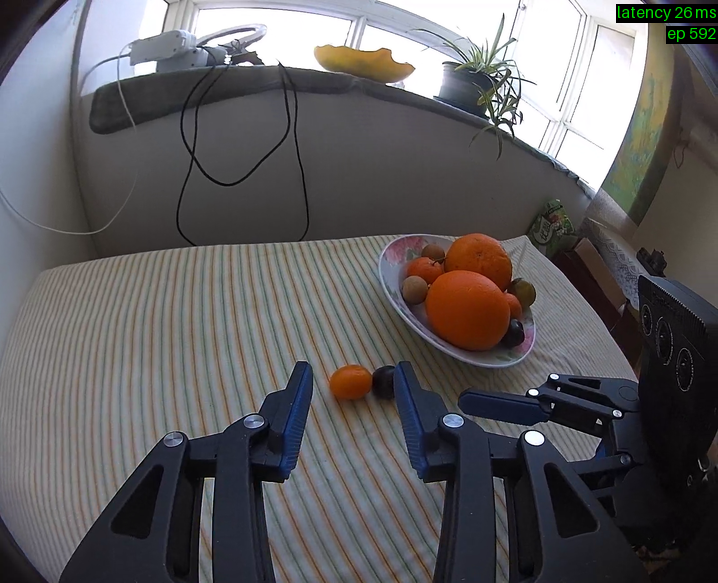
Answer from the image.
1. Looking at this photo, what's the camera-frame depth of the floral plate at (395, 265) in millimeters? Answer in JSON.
{"answer_mm": 267}
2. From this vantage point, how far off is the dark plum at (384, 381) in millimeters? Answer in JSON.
{"answer_mm": 183}
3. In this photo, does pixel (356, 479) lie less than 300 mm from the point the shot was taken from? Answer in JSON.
{"answer": true}
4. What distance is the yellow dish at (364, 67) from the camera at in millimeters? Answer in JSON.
{"answer_mm": 330}
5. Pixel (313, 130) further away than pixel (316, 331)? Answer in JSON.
{"answer": true}
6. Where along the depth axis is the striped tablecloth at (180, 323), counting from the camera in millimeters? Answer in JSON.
{"answer_mm": 189}
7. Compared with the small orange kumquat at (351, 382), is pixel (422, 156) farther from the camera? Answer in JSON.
{"answer": true}
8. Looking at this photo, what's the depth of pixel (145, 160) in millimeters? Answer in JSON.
{"answer_mm": 288}
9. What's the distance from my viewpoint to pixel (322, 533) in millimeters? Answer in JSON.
{"answer_mm": 113}
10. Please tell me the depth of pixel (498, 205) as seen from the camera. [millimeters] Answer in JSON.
{"answer_mm": 652}
